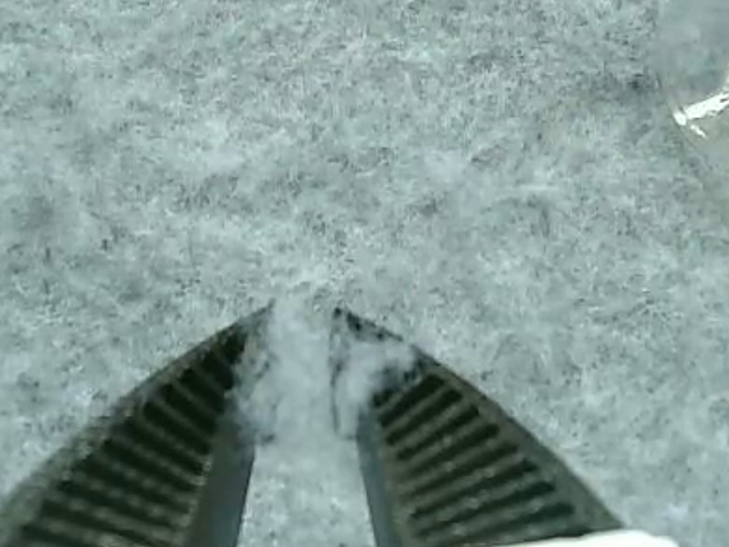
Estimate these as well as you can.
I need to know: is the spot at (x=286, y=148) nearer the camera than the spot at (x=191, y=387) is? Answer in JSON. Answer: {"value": false}
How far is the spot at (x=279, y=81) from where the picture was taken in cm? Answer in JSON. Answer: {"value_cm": 18.1}
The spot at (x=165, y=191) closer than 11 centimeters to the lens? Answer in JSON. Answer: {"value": false}
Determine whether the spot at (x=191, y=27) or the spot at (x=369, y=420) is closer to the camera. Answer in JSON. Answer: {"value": "spot at (x=369, y=420)"}
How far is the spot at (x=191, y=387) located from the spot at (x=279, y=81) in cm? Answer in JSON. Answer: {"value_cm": 8.8}
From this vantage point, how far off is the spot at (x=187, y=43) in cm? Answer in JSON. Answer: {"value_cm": 18.0}
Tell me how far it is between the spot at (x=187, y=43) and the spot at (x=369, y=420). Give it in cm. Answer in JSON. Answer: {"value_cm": 10.6}
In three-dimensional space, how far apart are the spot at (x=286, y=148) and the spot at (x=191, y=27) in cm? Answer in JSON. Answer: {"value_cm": 3.6}
